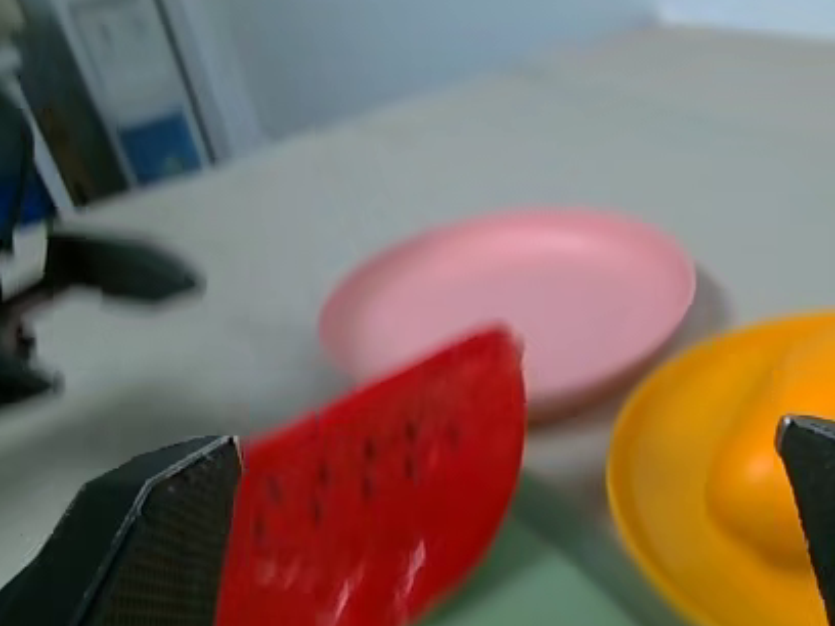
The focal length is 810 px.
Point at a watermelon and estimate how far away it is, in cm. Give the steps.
Pixel: (371, 506)
Edges: (322, 411), (420, 616)
Apparent size = sqrt((420 - 322)^2 + (616 - 411)^2) = 227 px
Real size ≈ 7.5 cm
Distance = focal length * real size / apparent size = 810 * 7.5 / 227 = 26.8 cm
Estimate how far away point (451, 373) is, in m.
0.270
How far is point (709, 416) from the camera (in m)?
0.312
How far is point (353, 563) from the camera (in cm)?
26.0
